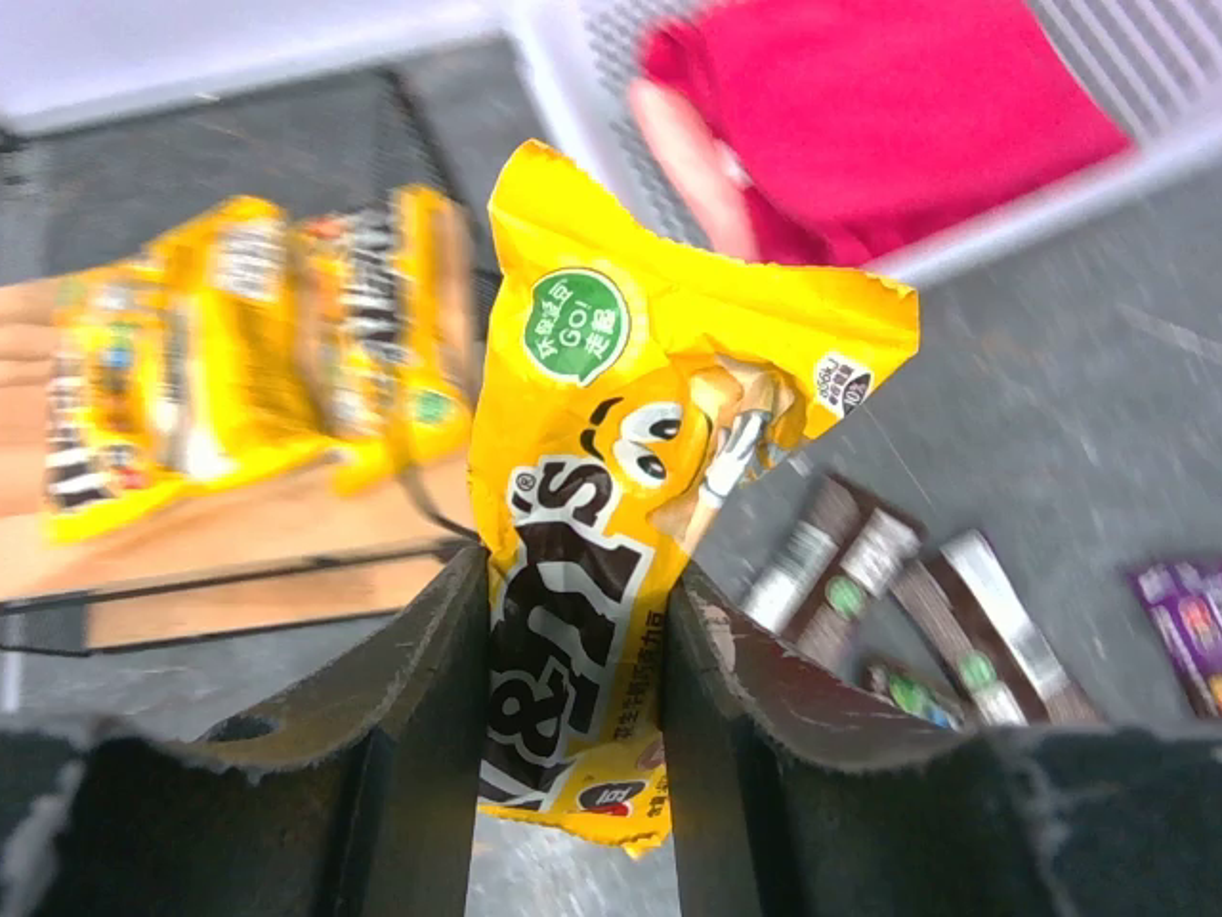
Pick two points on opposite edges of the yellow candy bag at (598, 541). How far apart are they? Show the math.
Real span ≈ 9.4 cm
Edge pixels: (492, 813), (711, 254)
Span in the image = √((711 - 492)² + (813 - 254)²) = 600 px
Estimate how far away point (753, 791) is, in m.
0.063
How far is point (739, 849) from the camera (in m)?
0.068
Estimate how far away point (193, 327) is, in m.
0.332
